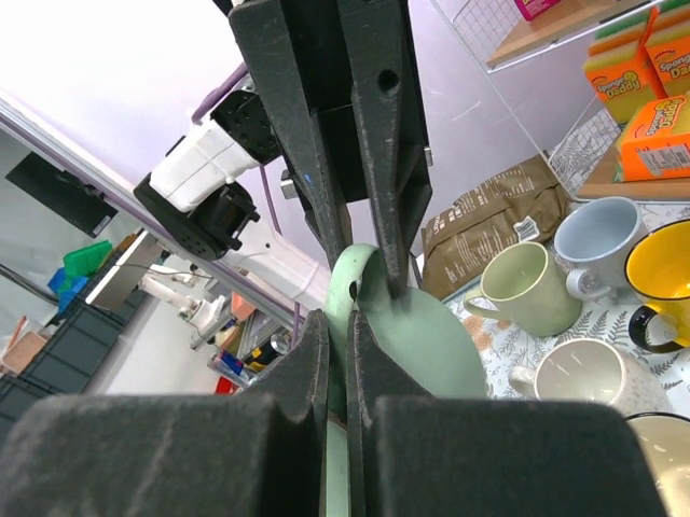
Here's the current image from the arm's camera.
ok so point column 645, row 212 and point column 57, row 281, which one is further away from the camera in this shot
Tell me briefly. Point column 57, row 281 is farther.
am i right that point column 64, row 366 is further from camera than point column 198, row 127 Yes
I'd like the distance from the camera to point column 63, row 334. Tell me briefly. 254.9 cm, roughly.
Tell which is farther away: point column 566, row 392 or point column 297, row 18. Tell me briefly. Looks like point column 566, row 392.
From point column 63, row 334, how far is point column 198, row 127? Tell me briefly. About 275.5 cm.
